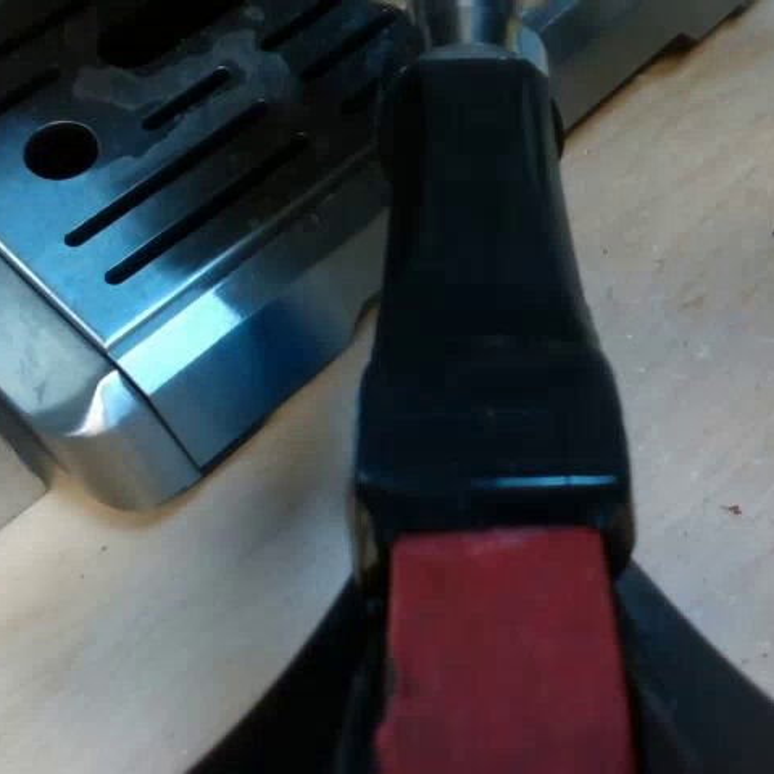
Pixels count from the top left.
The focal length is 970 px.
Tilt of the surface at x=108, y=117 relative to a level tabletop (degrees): 1
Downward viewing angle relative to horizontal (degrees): 64
